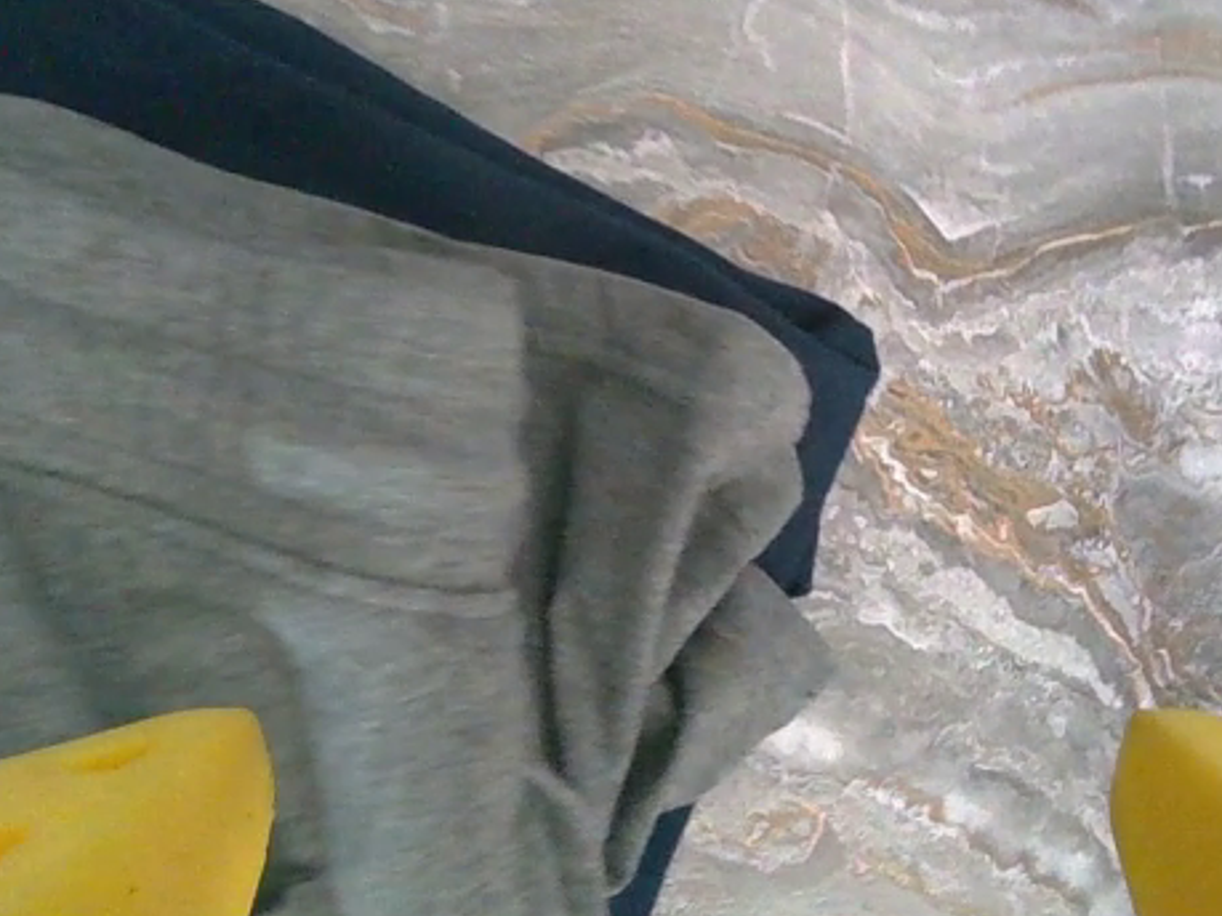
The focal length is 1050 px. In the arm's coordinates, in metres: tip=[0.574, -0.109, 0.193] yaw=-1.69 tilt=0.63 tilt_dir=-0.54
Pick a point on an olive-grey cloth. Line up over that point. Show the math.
Olive-grey cloth: pixel (211, 456)
Spot straight below the gripper: (547, 649)
Gap right in the picture ≈ -0.053 m
Gap up in the picture ≈ 0.031 m
Picture right, in the arm's axes = (cos(yaw), sin(yaw)) = (cos(-1.69), sin(-1.69)) = (-0.119, -0.993)
Picture up, in the arm's axes = (-sin(yaw), cos(yaw)) = (0.993, -0.119)
Move = gap right × picture right + gap up × picture up = -0.053 × (-0.119, -0.993) + 0.031 × (0.993, -0.119) = (0.037, 0.049) m
Target = tip + move = (0.574, -0.109) + (0.037, 0.049) = (0.611, -0.060) m
Length of the move = √(0.037² + 0.049²) = 0.061 m
Lined up before moving (within 0.02 m)? 0.061 ≥ 0.02, so no
